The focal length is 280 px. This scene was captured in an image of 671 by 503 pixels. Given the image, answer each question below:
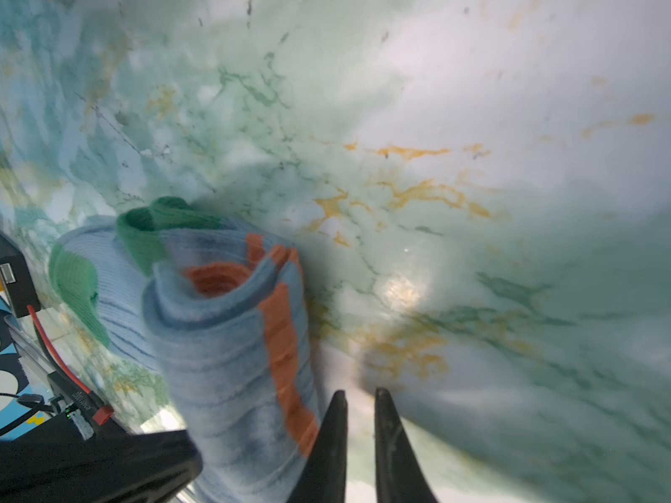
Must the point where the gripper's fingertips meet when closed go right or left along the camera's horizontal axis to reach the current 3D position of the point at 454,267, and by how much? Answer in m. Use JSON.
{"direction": "right", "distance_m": 0.025}

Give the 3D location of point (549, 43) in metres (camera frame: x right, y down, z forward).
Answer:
(0.041, -0.038, 0.050)

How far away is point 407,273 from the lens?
0.265 feet

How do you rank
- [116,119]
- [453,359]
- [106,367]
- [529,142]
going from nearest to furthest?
[529,142] < [453,359] < [116,119] < [106,367]

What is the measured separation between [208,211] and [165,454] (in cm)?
8.2

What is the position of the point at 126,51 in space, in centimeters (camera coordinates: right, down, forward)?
(-8.9, -8.0, 12.6)

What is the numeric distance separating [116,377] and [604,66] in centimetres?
36.2

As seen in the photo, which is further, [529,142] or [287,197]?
[287,197]

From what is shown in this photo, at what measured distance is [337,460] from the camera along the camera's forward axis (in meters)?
0.07

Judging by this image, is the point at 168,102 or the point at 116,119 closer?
the point at 168,102

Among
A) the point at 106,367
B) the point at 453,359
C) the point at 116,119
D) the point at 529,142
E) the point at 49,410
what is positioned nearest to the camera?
the point at 529,142

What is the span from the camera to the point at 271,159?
0.10 m

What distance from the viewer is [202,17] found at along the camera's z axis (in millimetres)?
97

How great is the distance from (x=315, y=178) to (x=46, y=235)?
11.63 inches

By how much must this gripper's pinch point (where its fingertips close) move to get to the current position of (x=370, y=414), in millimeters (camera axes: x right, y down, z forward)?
(7, 9, 10)

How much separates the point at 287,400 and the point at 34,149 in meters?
0.26

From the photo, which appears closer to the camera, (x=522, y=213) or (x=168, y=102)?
(x=522, y=213)

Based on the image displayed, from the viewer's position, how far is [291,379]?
0.09m

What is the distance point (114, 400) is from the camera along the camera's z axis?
0.985 ft

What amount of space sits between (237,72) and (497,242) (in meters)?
0.09

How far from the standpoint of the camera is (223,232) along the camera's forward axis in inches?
4.20

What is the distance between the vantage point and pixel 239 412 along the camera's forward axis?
0.278 feet

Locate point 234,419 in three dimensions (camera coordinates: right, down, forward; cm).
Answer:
(-2.9, 4.5, 8.5)

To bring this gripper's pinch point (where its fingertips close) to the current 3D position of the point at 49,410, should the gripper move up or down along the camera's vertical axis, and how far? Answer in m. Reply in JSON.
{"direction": "down", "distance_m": 0.120}

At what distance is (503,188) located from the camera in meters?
0.06

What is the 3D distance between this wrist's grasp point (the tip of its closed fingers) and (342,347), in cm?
1.8

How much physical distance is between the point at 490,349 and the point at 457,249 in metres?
0.03
